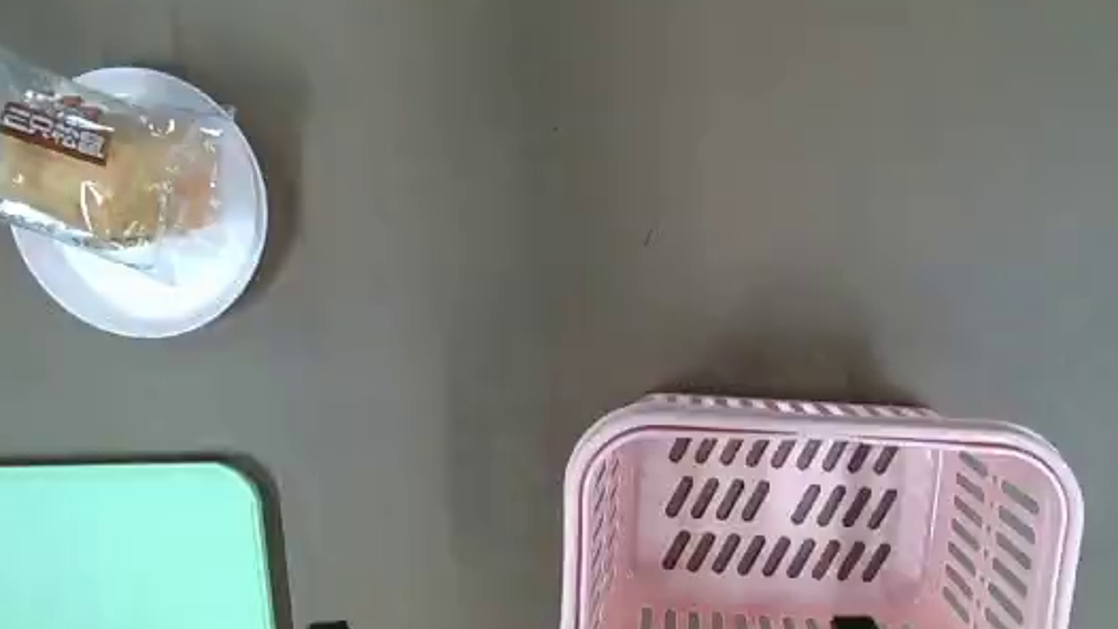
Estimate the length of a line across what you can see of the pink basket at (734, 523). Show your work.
Actual size ≈ 27.6 cm
Edges: (563, 570), (1070, 598)
Size in pixels = √((1070 − 563)² + (598 − 570)²) = 508 px
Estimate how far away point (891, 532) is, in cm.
59.6
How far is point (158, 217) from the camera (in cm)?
52.3
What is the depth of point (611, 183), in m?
0.565
